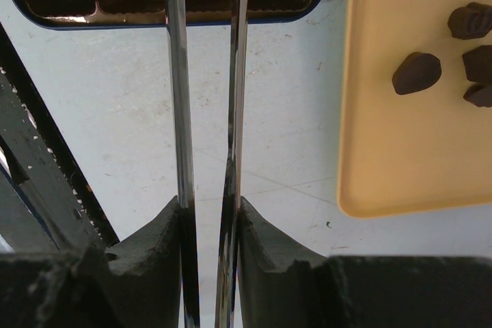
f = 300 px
Is the yellow board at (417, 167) left or right of the gripper, and by how much (cm)? Number only. Count right as positive.
=> +21.1
Give the along-axis distance from the fingertip plane to the yellow board. (in cm) Number only.
=> 10.4
